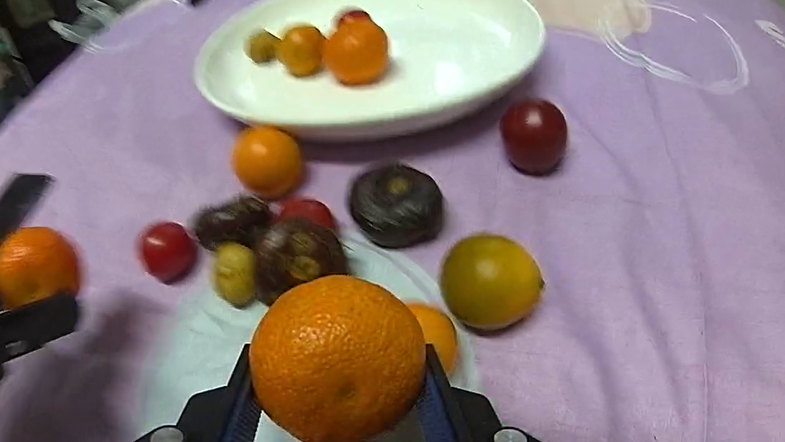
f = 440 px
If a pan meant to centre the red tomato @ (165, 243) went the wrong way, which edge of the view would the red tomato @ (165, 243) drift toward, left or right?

Left

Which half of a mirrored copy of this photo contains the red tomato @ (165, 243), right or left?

Right

